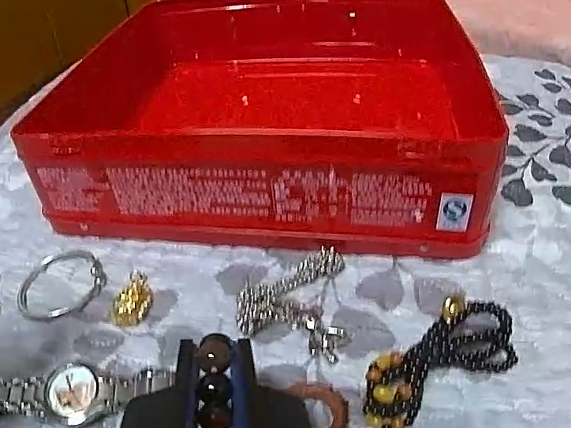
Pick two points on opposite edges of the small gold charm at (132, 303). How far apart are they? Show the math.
Real span ≈ 2.6 cm
Opposite edges: (119, 325), (147, 281)
Span in pixels = √((147 − 119)² + (325 − 281)²) = 52 px
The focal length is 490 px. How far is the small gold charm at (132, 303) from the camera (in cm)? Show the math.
Distance from the camera = focal length × real span ÷ span in pixels = 490 × 2.6 ÷ 52 = 24.5 cm
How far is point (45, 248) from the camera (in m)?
0.271
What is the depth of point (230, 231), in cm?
23.8
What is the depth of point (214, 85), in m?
0.386
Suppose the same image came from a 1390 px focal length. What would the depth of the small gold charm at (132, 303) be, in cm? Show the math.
Distance from the camera = focal length × real span ÷ span in pixels = 1390 × 2.6 ÷ 52 = 69.5 cm
